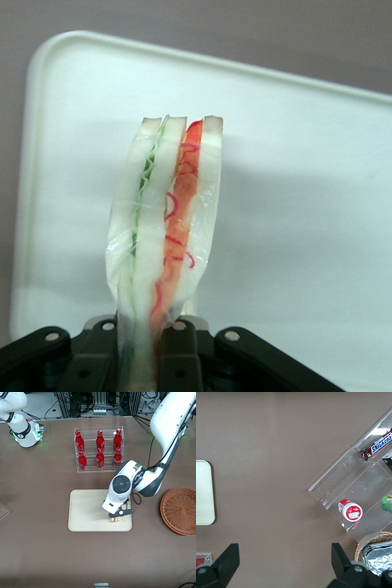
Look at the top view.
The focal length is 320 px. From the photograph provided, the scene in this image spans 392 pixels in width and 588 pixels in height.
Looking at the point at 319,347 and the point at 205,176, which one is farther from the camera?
the point at 319,347

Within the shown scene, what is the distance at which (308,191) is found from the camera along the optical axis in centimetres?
25.0

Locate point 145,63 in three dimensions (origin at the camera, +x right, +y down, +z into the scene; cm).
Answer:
(-3.5, -9.3, 22.0)

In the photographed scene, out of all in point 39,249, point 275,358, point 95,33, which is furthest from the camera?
point 39,249

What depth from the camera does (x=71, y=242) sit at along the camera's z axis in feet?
0.81

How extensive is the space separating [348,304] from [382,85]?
0.583ft

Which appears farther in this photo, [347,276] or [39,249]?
[347,276]

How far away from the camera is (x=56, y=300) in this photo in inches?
10.15

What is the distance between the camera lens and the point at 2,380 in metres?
0.09

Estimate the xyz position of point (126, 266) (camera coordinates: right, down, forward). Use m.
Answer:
(-0.026, 0.026, 0.115)

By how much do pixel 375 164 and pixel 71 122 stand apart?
9.06 inches

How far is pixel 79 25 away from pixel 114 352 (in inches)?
8.27

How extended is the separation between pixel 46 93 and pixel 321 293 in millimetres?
269

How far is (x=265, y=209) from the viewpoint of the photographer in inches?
9.88

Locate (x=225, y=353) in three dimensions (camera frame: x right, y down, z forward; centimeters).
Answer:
(0.9, 5.2, 10.4)

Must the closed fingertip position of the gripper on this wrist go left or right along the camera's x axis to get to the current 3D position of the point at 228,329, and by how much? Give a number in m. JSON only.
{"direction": "right", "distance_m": 0.033}

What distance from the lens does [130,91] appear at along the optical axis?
0.734 feet

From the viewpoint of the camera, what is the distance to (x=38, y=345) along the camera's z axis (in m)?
0.10

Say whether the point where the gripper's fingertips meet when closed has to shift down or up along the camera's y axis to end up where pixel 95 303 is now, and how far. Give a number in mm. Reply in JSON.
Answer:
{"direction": "down", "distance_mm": 36}

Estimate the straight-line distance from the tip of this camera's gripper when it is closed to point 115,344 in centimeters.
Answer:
5.7

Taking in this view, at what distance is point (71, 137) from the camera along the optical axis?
22.9cm

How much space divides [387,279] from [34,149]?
30.3 cm

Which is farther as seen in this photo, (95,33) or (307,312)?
(307,312)

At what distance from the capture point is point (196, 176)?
12.8cm

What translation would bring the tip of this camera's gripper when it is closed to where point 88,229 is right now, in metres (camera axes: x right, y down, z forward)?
(-0.063, -0.028, 0.084)

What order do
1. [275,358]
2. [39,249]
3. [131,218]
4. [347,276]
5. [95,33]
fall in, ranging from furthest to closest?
[347,276] > [39,249] > [95,33] > [131,218] > [275,358]

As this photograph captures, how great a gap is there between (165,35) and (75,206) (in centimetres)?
14.1
